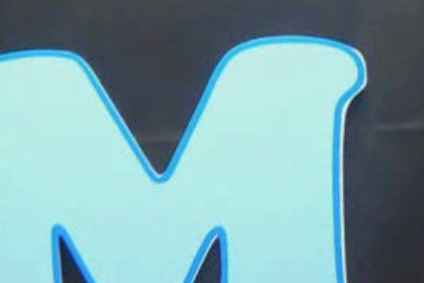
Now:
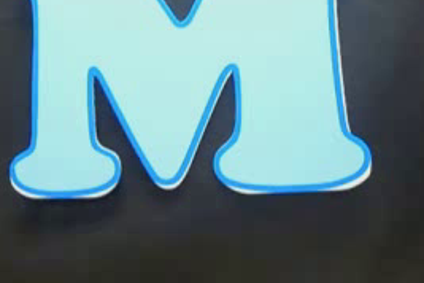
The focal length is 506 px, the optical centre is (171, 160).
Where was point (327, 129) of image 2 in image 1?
out of view
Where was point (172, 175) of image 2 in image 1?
out of view
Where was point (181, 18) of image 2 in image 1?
[160, 171]
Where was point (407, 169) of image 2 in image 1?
out of view
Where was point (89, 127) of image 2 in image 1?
out of view
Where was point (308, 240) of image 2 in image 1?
out of view
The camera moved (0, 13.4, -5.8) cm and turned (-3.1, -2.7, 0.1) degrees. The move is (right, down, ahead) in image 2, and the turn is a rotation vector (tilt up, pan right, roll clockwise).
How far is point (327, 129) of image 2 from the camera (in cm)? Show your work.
In image 1: out of view, so can't triangulate
Estimated depth ≈ 45.0 cm
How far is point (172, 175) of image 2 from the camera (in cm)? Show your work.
In image 1: out of view, so can't triangulate
Estimated depth ≈ 47.2 cm
